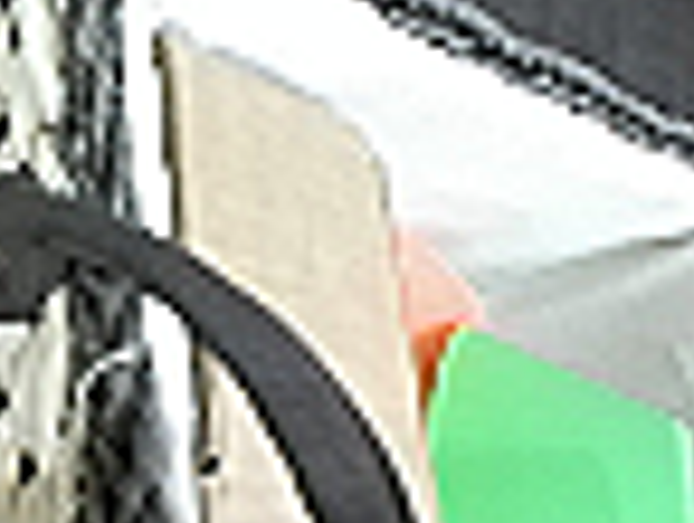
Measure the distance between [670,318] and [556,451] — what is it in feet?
0.375

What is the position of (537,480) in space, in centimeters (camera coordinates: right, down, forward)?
(7.2, 8.5, 35.8)

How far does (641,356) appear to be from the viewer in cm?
44.9

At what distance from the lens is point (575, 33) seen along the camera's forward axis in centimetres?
152.4

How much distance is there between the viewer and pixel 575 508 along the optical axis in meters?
0.360

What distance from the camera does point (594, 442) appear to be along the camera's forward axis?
0.382 meters

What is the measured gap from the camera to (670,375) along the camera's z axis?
0.442 meters

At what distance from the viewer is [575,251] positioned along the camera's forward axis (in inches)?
18.00

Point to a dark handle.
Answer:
[204, 337]

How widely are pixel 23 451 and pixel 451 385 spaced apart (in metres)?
0.206

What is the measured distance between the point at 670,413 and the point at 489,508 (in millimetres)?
138

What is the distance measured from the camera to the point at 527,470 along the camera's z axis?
1.175ft

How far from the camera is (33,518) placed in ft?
0.611

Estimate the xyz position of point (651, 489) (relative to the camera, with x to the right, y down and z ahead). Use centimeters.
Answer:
(12.1, 9.3, 38.5)
